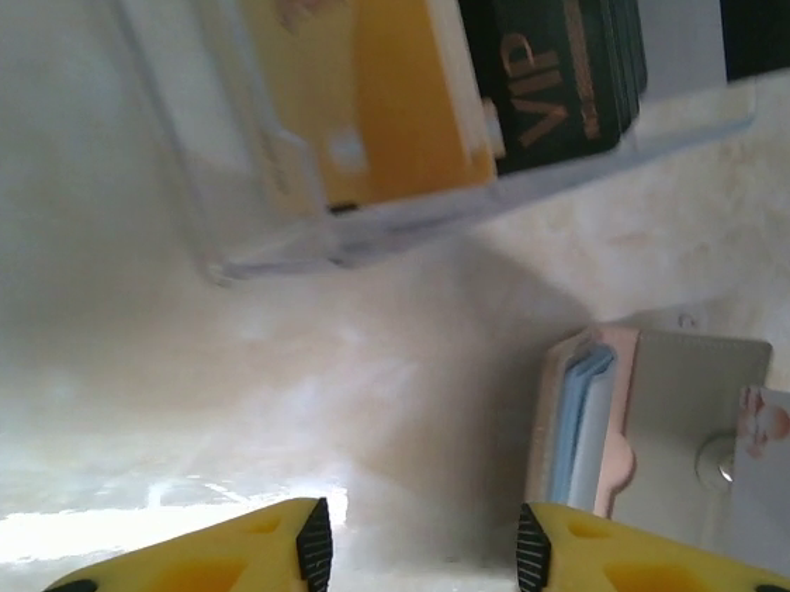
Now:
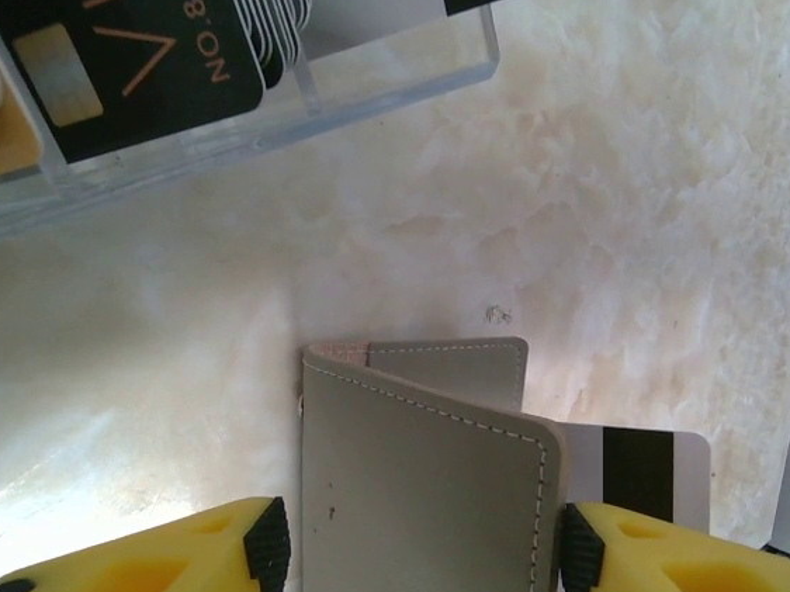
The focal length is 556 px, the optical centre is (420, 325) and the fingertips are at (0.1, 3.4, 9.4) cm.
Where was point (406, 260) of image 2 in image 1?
[620, 268]
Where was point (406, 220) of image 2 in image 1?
[623, 234]
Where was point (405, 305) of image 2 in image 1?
[615, 305]
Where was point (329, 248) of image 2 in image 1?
[565, 253]
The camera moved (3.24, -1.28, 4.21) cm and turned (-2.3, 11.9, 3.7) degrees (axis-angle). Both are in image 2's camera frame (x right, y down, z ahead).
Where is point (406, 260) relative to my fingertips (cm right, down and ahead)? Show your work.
Match in image 1: (620, 268)
Lens distortion: small
With the camera's turn undone = (620, 268) rotated by (2.3, -11.9, -3.7) degrees = (493, 240)
Shift in x = 493 - 406 = 87 px
Pixels from centre = 493 - 420 = 73 px
Depth = (focal length * move right - pixels from centre * move ahead) / shift = (556 * 3.24 - 73 * 4.21) / 87 = (1801.44 - 307.33) / 87 = 1494.11 / 87 = 17.2 cm
Right of the camera = (x - centre x) * depth / focal length = (406 - 420) * 17.2 / 556 = -0.4 cm
Down from the camera = (y - centre y) * depth / focal length = (260 - 325) * 17.2 / 556 = -2.0 cm
Offset = (right, down, depth) - fingertips = (-0.4, -2.0, 17.2) - (0.1, 3.4, 9.4) = (-0.5, -5.4, 7.8) cm
Is that point where the fingertips would close? no
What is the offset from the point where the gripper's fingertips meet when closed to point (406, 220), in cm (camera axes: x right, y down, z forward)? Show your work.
Match in image 1: (623, 234)
Lens distortion: small
With the camera's turn undone = (623, 234) rotated by (2.3, -11.9, -3.7) degrees = (494, 207)
Shift in x = 494 - 406 = 88 px
Pixels from centre = 494 - 420 = 74 px
Depth = (focal length * move right - pixels from centre * move ahead) / shift = (556 * 3.24 - 74 * 4.21) / 88 = (1801.44 - 311.54) / 88 = 1489.9 / 88 = 16.9 cm
Right of the camera = (x - centre x) * depth / focal length = (406 - 420) * 16.9 / 556 = -0.4 cm
Down from the camera = (y - centre y) * depth / focal length = (220 - 325) * 16.9 / 556 = -3.2 cm
Offset = (right, down, depth) - fingertips = (-0.4, -3.2, 16.9) - (0.1, 3.4, 9.4) = (-0.5, -6.6, 7.5) cm
Is that point where the fingertips would close? no
